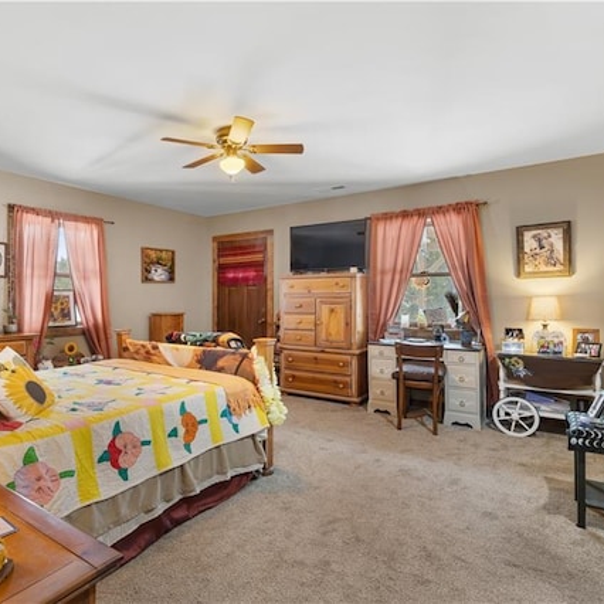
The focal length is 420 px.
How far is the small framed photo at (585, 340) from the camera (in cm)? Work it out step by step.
Edges: (571, 341), (600, 341)
Physical size ≈ 27.7 cm
Size in pixels = 600 − 571 = 29 px
Distance = focal length × physical size / size in pixels = 420 × 27.7 / 29 = 401.2 cm
